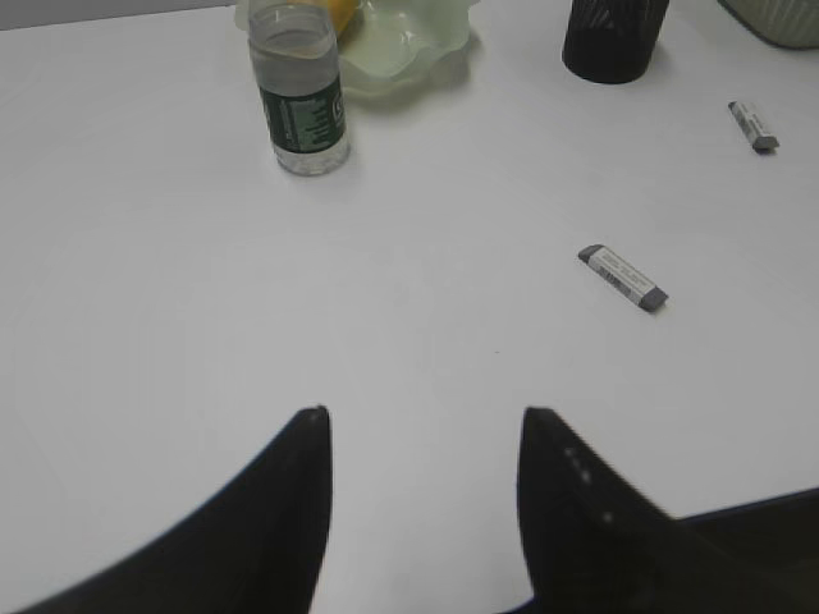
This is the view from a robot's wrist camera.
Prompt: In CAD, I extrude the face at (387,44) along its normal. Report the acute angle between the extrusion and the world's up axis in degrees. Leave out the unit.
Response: 1

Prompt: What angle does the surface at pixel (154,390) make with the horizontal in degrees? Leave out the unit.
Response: 0

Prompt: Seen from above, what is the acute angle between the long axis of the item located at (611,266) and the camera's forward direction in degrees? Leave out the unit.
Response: 37

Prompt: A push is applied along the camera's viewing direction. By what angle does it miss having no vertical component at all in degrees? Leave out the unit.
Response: 55

